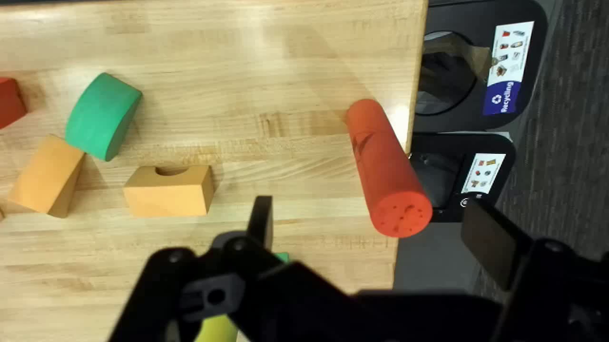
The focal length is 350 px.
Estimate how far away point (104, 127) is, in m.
0.30
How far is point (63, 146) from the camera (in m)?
0.34
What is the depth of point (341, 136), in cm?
34.9
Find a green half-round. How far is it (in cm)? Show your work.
Pixel: (98, 116)
Edge pixels: (84, 152), (120, 81)
Size in the image = √((120 - 84)² + (152 - 81)²) = 80 px
Real size ≈ 7.1 cm
Distance from the camera = focal length · real size / size in the image = 350 · 7.1 / 80 = 31.1 cm
